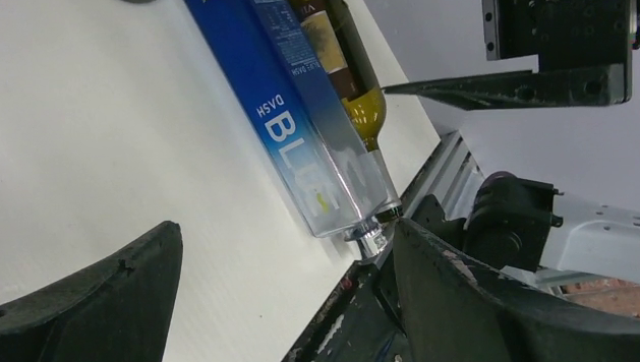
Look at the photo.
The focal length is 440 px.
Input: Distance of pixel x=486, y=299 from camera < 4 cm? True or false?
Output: false
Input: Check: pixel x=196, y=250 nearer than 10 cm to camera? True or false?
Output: false
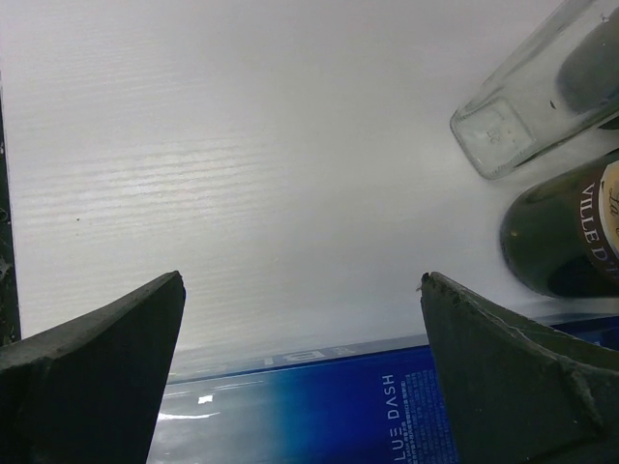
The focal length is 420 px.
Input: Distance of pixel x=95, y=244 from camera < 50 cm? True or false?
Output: true
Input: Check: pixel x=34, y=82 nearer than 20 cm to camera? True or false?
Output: false
